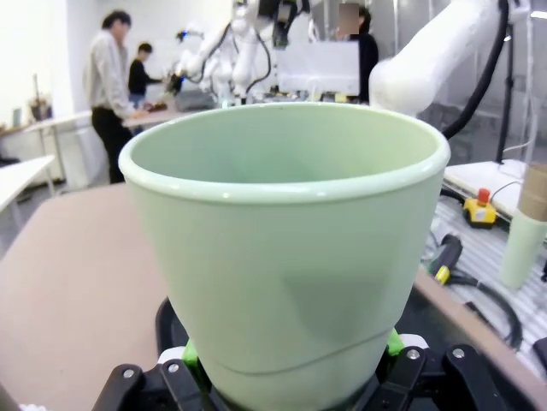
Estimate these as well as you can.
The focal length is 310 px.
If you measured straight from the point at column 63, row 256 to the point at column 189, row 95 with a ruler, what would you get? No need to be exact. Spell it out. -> one hundred seventy-seven centimetres
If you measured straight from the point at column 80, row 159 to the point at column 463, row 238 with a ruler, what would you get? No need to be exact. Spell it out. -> three hundred forty-eight centimetres
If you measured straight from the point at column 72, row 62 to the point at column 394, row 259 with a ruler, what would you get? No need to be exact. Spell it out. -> three hundred seventy-two centimetres
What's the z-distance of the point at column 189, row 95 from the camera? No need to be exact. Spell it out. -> one hundred ninety-three centimetres
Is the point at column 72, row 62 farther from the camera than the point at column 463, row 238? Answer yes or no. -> yes
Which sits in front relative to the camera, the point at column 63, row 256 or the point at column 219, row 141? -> the point at column 219, row 141
